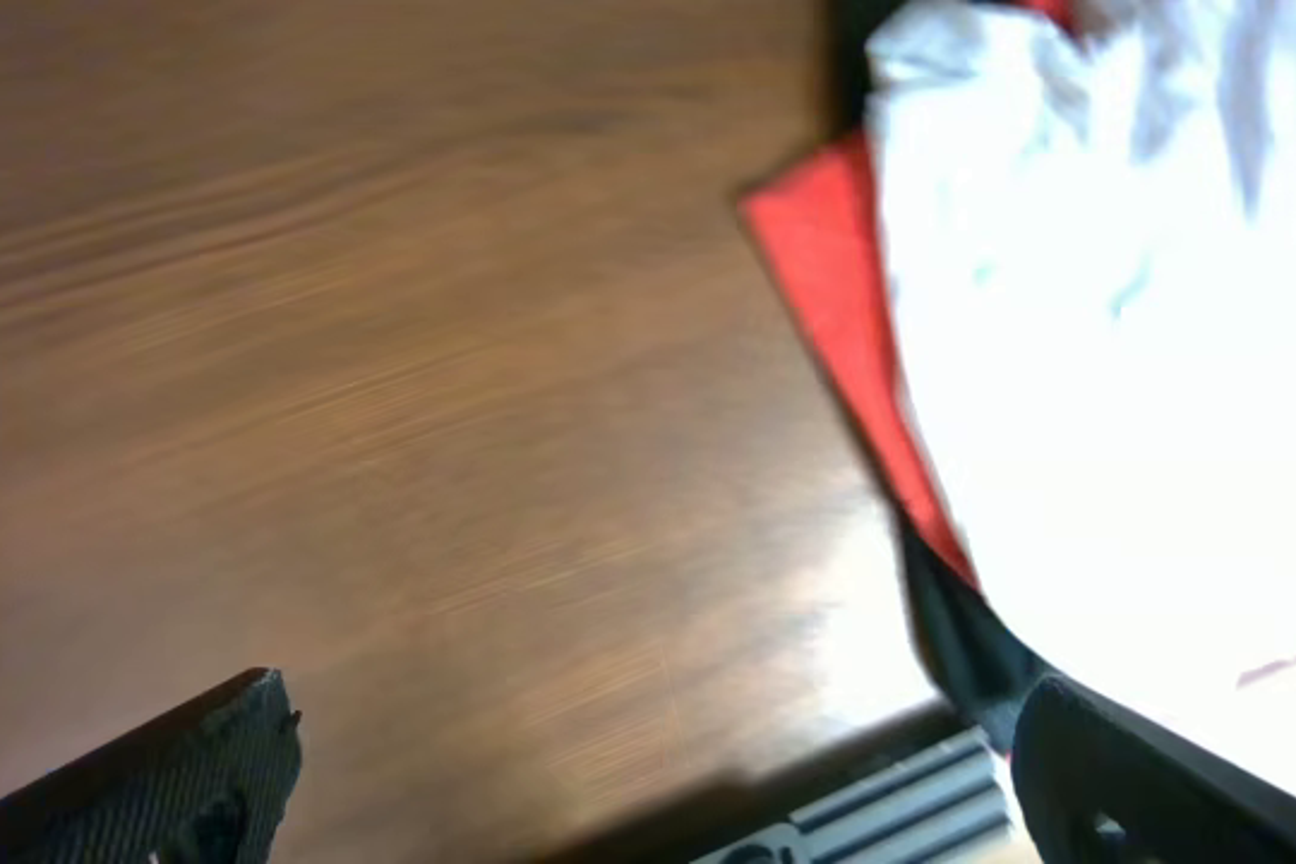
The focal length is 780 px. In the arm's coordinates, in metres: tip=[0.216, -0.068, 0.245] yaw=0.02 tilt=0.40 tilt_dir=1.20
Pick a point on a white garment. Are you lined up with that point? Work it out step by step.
White garment: pixel (1148, 183)
Where the gripper would land: (562, 472)
Error right in the picture ≈ 0.262 m
Error up in the picture ≈ 0.133 m
Picture right, in the arm's axes = (cos(yaw), sin(yaw)) = (cos(0.02), sin(0.02)) = (1.000, 0.020)
Picture up, in the arm's axes = (-sin(yaw), cos(yaw)) = (-0.020, 1.000)
Move = error right × picture right + error up × picture up = 0.262 × (1.000, 0.020) + 0.133 × (-0.020, 1.000) = (0.259, 0.138) m
Goal = tip + move = (0.216, -0.068) + (0.259, 0.138) = (0.475, 0.070) m
Length of the move = √(0.259² + 0.138²) = 0.293 m
Lined up (within 0.02 m)? 0.293 ≥ 0.02, so no
